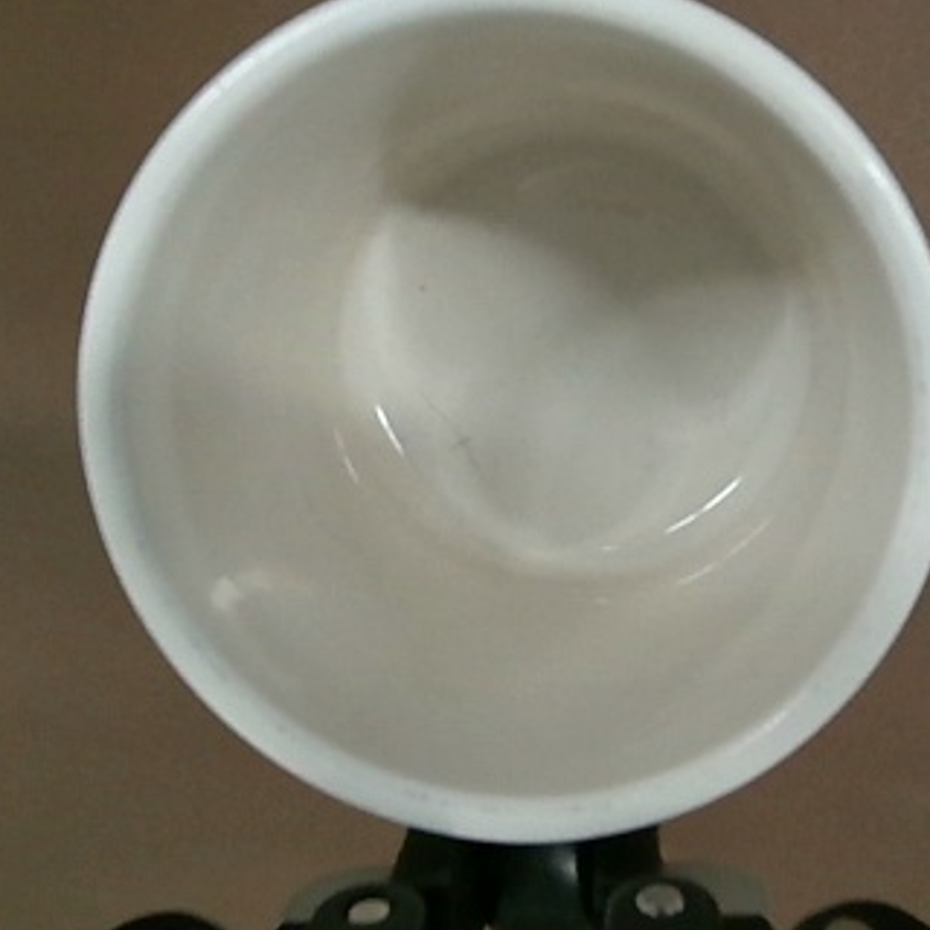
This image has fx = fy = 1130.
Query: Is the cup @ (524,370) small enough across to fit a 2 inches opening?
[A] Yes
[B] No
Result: [B]
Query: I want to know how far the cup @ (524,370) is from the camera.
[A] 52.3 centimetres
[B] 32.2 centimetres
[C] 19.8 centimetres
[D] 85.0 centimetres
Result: [C]
